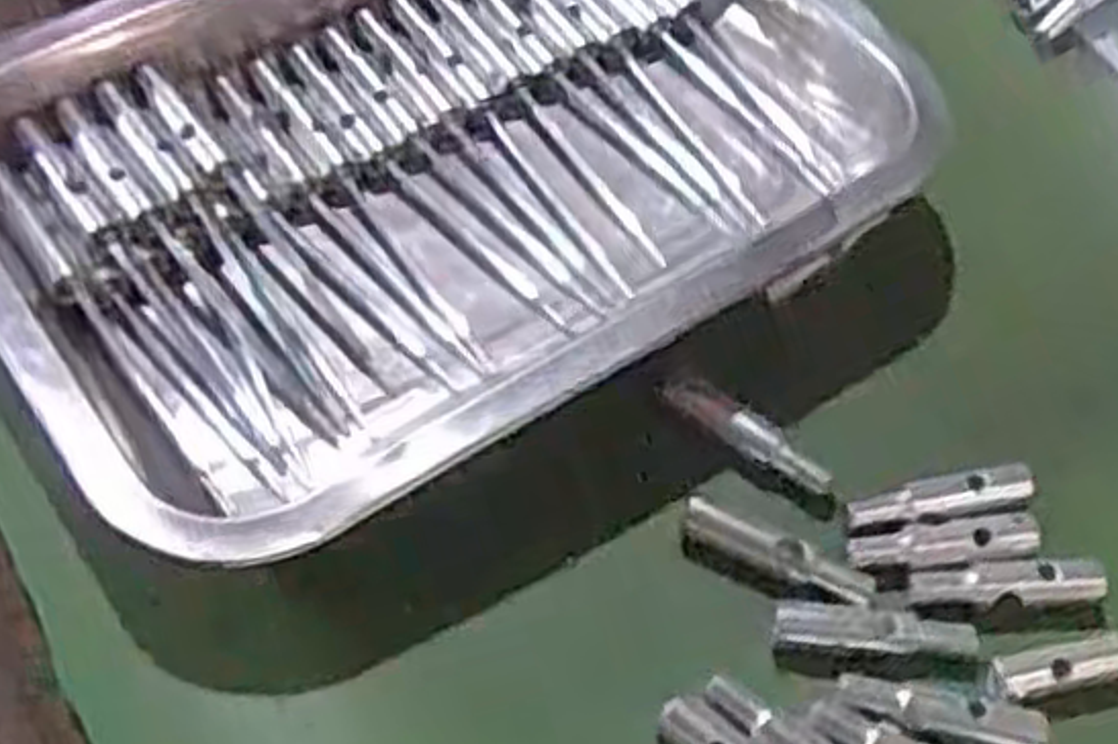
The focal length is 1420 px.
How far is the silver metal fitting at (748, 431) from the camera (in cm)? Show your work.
Edges: (674, 377), (832, 503)
Real size ≈ 5.4 cm
Size in the image = sqrt((832 - 674)^2 + (503 - 377)^2) = 202 px
Depth = focal length * real size / size in the image = 1420 * 5.4 / 202 = 38.0 cm
